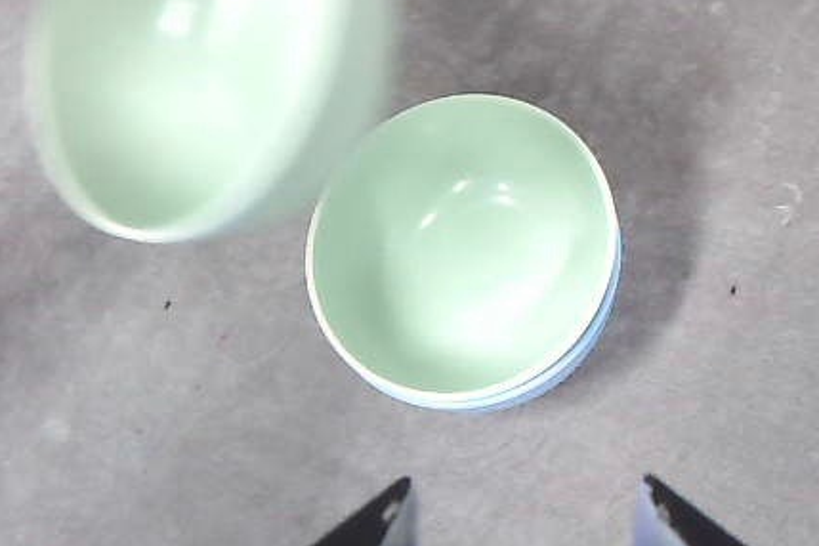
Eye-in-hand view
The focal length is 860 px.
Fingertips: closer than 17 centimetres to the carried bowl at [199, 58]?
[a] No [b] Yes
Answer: [a]
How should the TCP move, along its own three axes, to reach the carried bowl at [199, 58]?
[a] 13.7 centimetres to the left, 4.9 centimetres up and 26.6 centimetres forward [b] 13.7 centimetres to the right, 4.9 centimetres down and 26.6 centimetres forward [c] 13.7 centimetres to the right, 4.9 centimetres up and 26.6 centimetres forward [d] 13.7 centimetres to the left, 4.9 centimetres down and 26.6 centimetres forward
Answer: [a]
